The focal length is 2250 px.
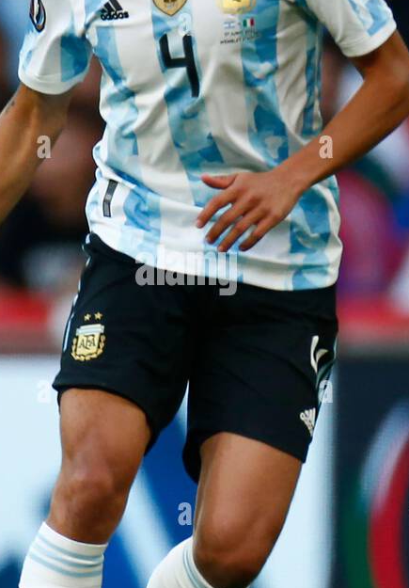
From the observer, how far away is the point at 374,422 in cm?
881

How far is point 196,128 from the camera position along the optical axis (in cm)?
538

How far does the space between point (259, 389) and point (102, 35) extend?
0.94 metres

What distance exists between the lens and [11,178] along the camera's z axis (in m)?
5.64

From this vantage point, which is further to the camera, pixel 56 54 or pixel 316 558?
pixel 316 558

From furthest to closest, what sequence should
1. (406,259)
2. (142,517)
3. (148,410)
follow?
(406,259) → (142,517) → (148,410)

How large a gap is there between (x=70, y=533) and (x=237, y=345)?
0.66 metres

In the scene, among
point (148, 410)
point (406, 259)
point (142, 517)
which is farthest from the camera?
point (406, 259)

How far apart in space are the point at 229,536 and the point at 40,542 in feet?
1.46

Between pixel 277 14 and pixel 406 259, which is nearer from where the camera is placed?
pixel 277 14

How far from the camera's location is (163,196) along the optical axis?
5.44m

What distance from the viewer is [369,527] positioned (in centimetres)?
867

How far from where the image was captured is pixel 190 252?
5396 millimetres

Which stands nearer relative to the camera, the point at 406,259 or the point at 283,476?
the point at 283,476

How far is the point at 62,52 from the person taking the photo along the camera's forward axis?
18.5 ft

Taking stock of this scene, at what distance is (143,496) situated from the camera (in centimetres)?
864

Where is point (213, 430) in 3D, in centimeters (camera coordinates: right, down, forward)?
(2, 33, 541)

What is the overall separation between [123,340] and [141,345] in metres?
0.04

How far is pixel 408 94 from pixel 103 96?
0.76m

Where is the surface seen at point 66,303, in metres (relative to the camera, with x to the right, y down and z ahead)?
(-0.58, 0.04, 9.46)

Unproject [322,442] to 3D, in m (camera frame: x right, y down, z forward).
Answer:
(0.46, 0.58, 8.76)

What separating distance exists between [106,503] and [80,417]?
219 mm

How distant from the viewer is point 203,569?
5.34 meters
